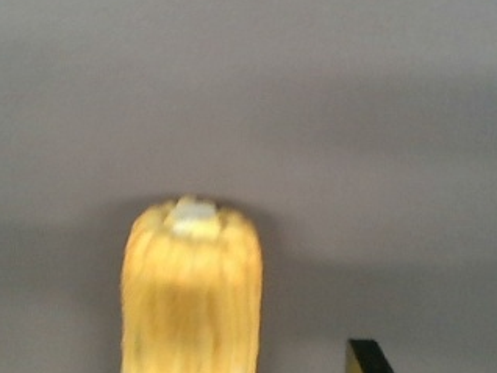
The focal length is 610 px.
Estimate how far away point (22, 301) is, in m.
0.256
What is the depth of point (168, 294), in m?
0.203
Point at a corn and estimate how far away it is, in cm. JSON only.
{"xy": [194, 253], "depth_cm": 20.3}
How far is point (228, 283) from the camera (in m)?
0.203
